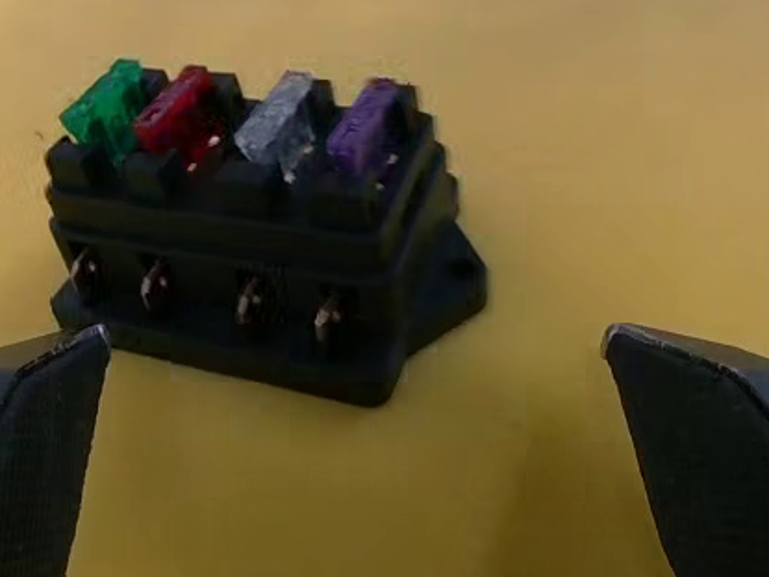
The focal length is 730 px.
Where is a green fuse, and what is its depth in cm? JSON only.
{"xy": [100, 115], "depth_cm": 12.8}
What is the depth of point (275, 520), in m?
0.106
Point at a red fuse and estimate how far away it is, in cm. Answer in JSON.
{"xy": [180, 121], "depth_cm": 12.5}
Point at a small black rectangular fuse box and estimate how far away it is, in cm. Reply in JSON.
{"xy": [275, 242], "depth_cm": 11.6}
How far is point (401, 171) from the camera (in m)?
0.115
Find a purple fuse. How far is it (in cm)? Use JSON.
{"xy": [360, 143], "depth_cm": 10.9}
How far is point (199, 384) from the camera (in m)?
0.128
